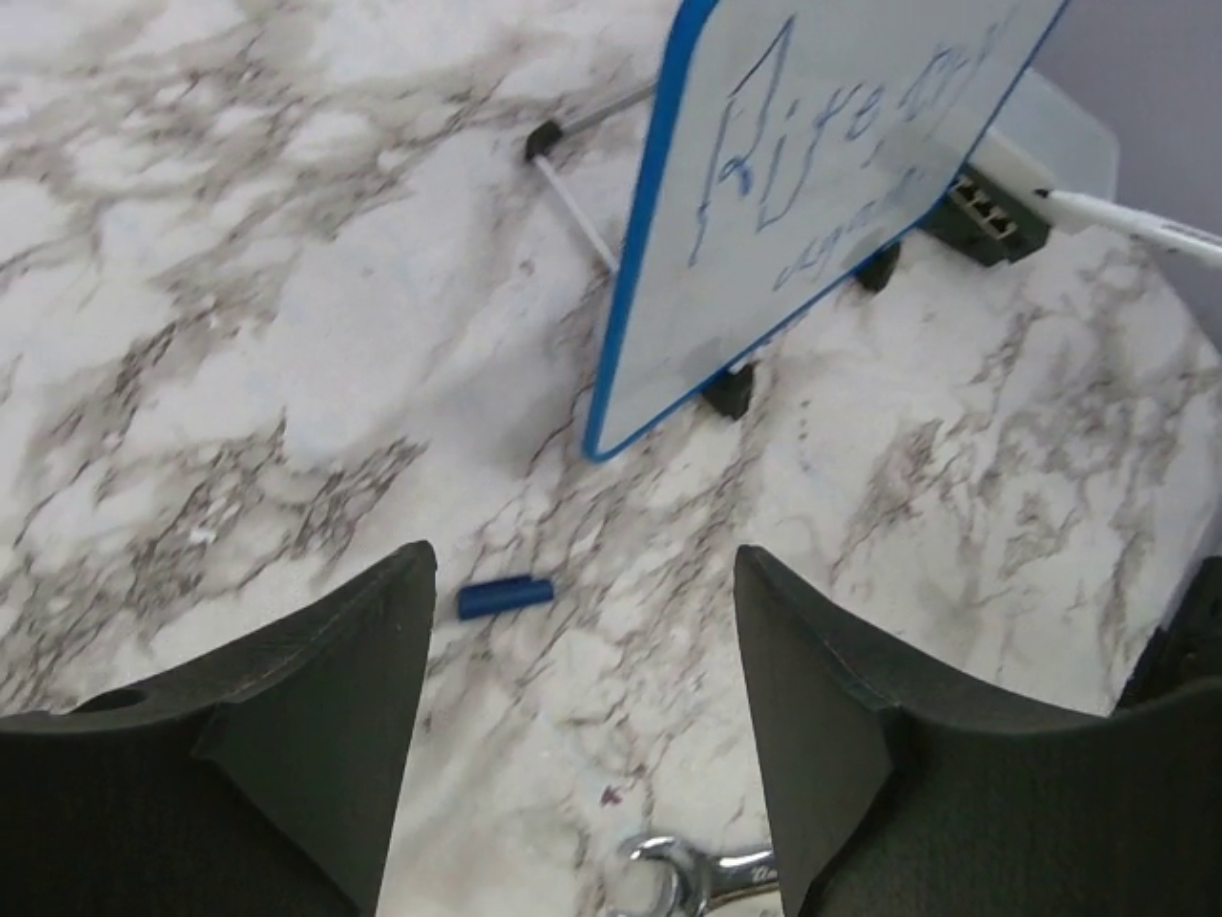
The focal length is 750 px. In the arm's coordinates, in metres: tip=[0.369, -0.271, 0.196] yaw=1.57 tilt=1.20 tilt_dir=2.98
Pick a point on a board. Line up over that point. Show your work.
Board: pixel (816, 123)
Where the gripper would land: (432, 630)
Offset right in the picture ≈ 0.087 m
Offset up in the picture ≈ 0.154 m
Picture right, in the arm's axes = (cos(yaw), sin(yaw)) = (cos(1.57), sin(1.57)) = (0.001, 1.000)
Picture up, in the arm's axes = (-sin(yaw), cos(yaw)) = (-1.000, 0.001)
Move = offset right × picture right + offset up × picture up = 0.087 × (0.001, 1.000) + 0.154 × (-1.000, 0.001) = (-0.154, 0.087) m
Goal = tip + move = (0.369, -0.271) + (-0.154, 0.087) = (0.215, -0.184) m
Length of the move = √((-0.154)² + 0.087²) = 0.177 m
Lined up before moving (within 0.02 m)? 0.177 ≥ 0.02, so no
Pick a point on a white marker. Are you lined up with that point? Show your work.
White marker: pixel (1138, 224)
Where the gripper would land: (432, 630)
Offset right in the picture ≈ 0.208 m
Offset up in the picture ≈ 0.133 m
Picture right, in the arm's axes = (cos(yaw), sin(yaw)) = (cos(1.57), sin(1.57)) = (0.001, 1.000)
Picture up, in the arm's axes = (-sin(yaw), cos(yaw)) = (-1.000, 0.001)
Move = offset right × picture right + offset up × picture up = 0.208 × (0.001, 1.000) + 0.133 × (-1.000, 0.001) = (-0.133, 0.208) m
Goal = tip + move = (0.369, -0.271) + (-0.133, 0.208) = (0.236, -0.063) m
Length of the move = √((-0.133)² + 0.208²) = 0.247 m
Lined up (within 0.02 m)? 0.247 ≥ 0.02, so no
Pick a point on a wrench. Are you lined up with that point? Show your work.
Wrench: pixel (701, 879)
Where the gripper would land: (432, 630)
Offset right in the picture ≈ 0.121 m
Offset up in the picture ≈ -0.103 m
Picture right, in the arm's axes = (cos(yaw), sin(yaw)) = (cos(1.57), sin(1.57)) = (0.001, 1.000)
Picture up, in the arm's axes = (-sin(yaw), cos(yaw)) = (-1.000, 0.001)
Move = offset right × picture right + offset up × picture up = 0.121 × (0.001, 1.000) + (-0.103) × (-1.000, 0.001) = (0.103, 0.121) m
Goal = tip + move = (0.369, -0.271) + (0.103, 0.121) = (0.472, -0.150) m
Length of the move = √(0.103² + 0.121²) = 0.159 m
Lined up (within 0.02 m)? 0.159 ≥ 0.02, so no
